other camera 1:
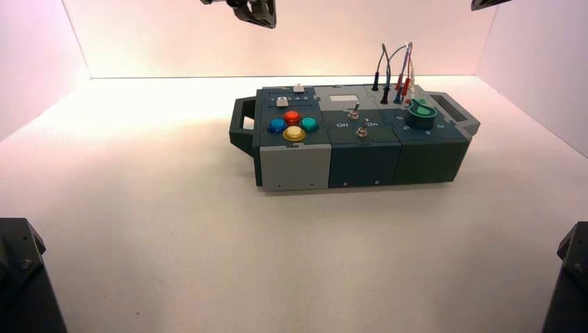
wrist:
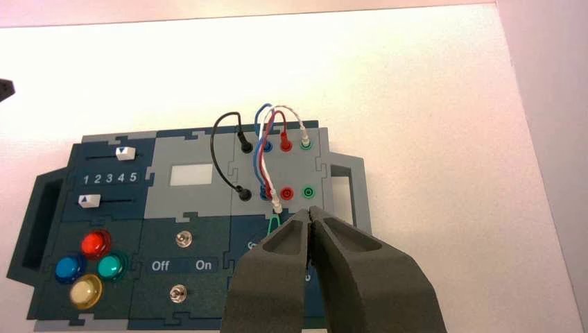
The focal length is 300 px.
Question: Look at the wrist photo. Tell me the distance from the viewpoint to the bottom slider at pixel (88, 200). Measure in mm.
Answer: 326 mm

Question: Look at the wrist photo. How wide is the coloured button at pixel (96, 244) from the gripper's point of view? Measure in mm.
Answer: 29 mm

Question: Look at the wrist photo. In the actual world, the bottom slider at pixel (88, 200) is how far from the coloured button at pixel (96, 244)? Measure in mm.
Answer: 52 mm

